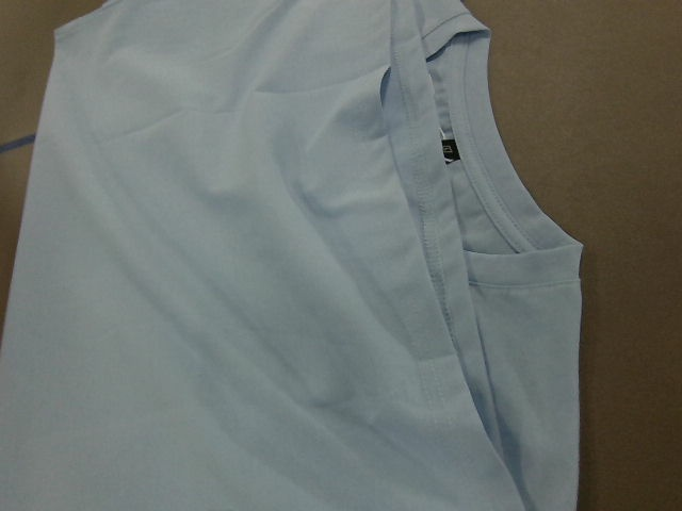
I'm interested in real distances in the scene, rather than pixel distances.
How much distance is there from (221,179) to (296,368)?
0.148 metres

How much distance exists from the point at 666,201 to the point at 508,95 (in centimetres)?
10.8

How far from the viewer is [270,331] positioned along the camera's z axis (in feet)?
0.940

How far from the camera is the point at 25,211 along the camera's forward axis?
15.52 inches

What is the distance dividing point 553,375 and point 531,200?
0.309 feet

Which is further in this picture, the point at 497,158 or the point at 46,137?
the point at 46,137

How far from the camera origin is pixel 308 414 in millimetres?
261

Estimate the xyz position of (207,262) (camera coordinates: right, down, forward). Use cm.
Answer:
(-8.8, 0.6, 32.0)

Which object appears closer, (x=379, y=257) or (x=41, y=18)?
(x=379, y=257)

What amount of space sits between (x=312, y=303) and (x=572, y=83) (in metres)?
0.200

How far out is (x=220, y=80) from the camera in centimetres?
38.5

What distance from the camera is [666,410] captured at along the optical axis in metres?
0.213

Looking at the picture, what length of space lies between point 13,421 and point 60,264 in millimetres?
109

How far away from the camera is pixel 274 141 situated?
0.343 metres

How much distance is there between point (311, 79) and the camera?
1.164 ft

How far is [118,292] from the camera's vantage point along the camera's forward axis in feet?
1.090

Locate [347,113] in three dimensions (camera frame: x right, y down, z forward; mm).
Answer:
(4, -95, 332)

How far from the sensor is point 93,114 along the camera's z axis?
0.418 metres

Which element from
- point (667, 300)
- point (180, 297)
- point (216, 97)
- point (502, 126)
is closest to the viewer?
point (667, 300)

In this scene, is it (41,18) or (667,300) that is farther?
(41,18)

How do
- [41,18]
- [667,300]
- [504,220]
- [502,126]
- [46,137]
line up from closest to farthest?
[667,300] → [504,220] → [502,126] → [46,137] → [41,18]

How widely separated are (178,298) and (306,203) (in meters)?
0.102

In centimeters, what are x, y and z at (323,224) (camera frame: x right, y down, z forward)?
(-1.2, -1.8, 30.4)
